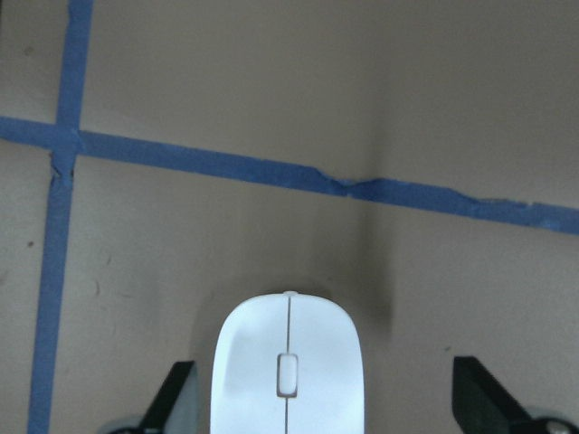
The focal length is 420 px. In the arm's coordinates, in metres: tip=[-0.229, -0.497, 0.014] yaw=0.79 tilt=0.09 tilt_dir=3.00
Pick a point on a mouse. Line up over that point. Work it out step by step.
Mouse: at (286, 371)
Where the gripper would land: (322, 368)
Offset right in the image ≈ -0.014 m
Offset up in the image ≈ 0.001 m
Image right, in the arm's axes = (cos(yaw), sin(yaw)) = (cos(0.79), sin(0.79)) = (0.704, 0.710)
Image up, in the arm's axes = (-sin(yaw), cos(yaw)) = (-0.710, 0.704)
Move = offset right × image right + offset up × image up = -0.014 × (0.704, 0.710) + 0.001 × (-0.710, 0.704) = (-0.011, -0.009) m
New position = tip + move = (-0.229, -0.497) + (-0.011, -0.009) = (-0.240, -0.506) m
Length of the move = √((-0.011)² + (-0.009)²) = 0.014 m
Already lined up (within 0.02 m)? 0.014 < 0.02, so yes
